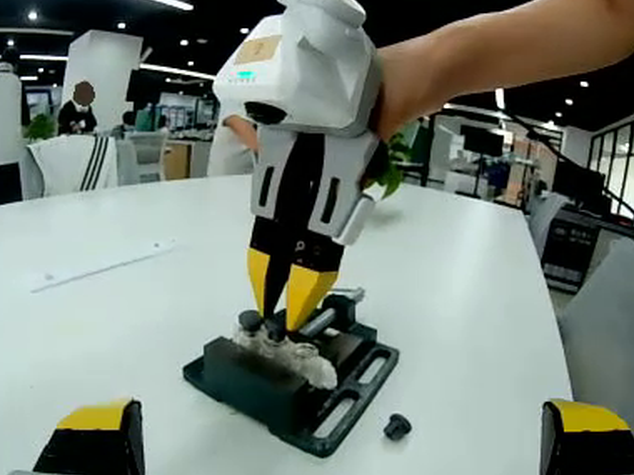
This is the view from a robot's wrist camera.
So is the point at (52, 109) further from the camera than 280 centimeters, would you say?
Yes
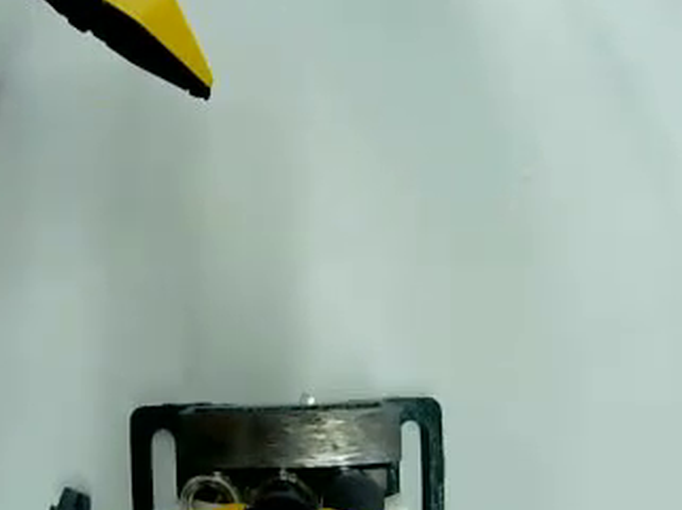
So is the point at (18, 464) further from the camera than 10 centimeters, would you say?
Yes
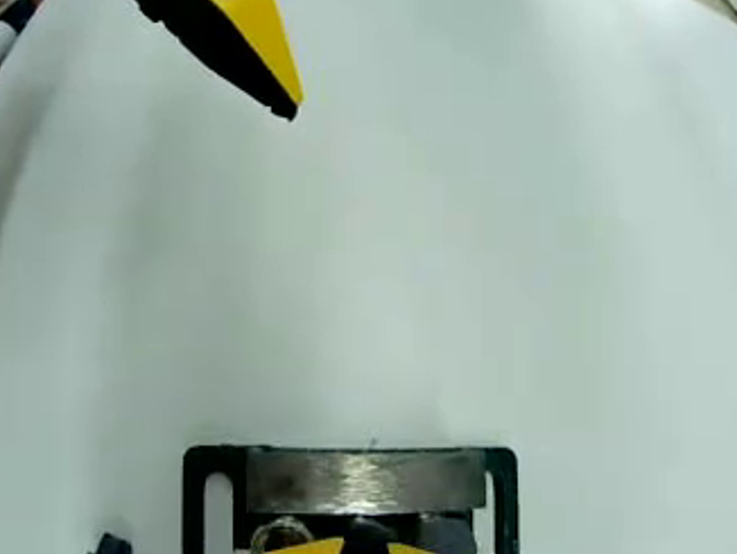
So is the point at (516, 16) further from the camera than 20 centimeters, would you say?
Yes
